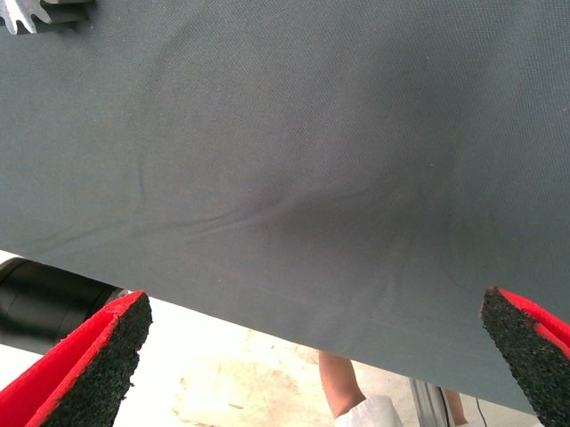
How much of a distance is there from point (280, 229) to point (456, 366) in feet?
0.604

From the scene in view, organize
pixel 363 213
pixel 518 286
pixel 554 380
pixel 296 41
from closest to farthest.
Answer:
pixel 554 380
pixel 296 41
pixel 363 213
pixel 518 286

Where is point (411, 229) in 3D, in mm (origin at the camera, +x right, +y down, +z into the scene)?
(71, 6, 196)

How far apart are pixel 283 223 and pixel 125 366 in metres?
0.128

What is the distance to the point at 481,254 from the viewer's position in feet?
0.666

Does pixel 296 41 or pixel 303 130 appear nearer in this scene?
pixel 296 41

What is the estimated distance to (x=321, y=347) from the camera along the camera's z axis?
0.852 ft

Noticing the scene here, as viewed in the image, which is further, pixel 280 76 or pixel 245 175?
pixel 245 175

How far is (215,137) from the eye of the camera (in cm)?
17.3

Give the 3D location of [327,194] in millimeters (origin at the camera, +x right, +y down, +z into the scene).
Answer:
(22, -14, 187)

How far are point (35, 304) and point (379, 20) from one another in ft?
1.712

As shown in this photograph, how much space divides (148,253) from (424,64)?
0.186 metres

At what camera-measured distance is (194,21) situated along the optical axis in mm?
145

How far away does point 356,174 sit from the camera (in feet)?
0.588

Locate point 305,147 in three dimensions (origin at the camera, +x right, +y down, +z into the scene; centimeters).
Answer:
(1.0, -3.7, 17.3)

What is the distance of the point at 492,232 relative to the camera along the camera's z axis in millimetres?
194

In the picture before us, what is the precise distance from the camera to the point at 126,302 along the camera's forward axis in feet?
0.285

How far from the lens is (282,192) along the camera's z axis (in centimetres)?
18.8

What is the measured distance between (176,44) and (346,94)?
0.258 feet

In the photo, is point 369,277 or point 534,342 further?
point 369,277

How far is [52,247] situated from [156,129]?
0.386 feet

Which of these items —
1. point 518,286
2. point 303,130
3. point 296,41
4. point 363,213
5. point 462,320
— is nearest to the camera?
point 296,41

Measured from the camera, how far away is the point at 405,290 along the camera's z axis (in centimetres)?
22.2
